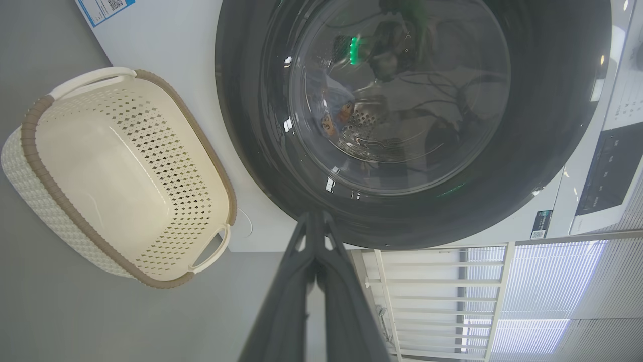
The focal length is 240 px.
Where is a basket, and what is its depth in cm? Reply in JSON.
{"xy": [112, 167], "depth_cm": 40.2}
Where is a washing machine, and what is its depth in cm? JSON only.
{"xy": [432, 117], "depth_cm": 33.3}
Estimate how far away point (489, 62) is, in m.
0.279
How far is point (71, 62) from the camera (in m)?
0.356
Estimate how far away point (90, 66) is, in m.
0.382
